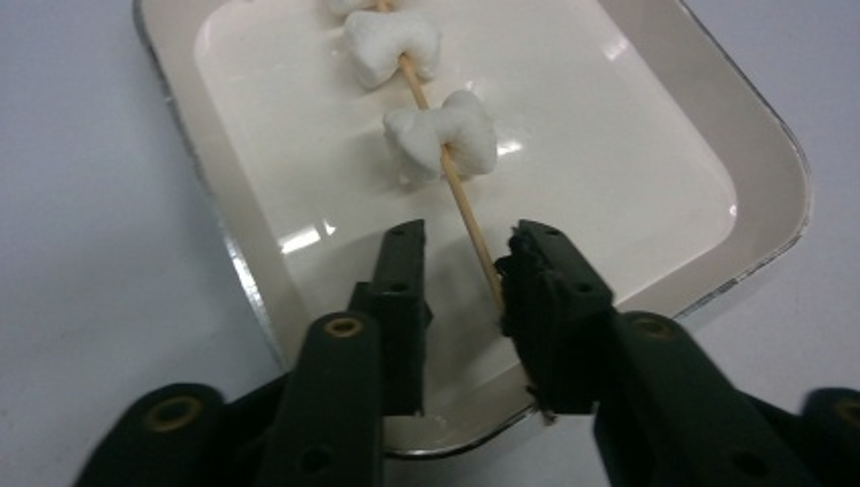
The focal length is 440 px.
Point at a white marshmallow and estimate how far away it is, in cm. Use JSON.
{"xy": [384, 35], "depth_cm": 12.2}
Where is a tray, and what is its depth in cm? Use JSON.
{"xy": [652, 157], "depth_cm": 13.8}
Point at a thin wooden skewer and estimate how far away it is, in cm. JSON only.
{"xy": [406, 67], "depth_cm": 12.7}
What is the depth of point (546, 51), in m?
0.15
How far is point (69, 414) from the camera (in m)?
0.10
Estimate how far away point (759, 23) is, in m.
0.17
